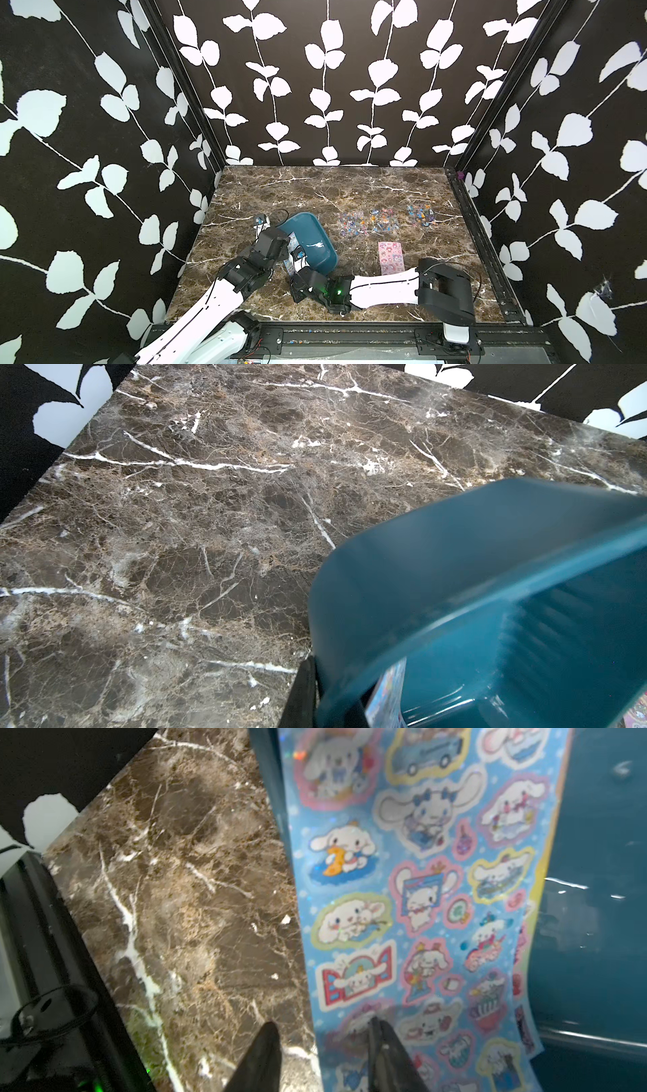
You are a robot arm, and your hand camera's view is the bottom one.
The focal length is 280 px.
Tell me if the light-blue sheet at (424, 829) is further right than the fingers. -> Yes
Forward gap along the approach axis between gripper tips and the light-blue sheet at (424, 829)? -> Close to 0.4 inches.
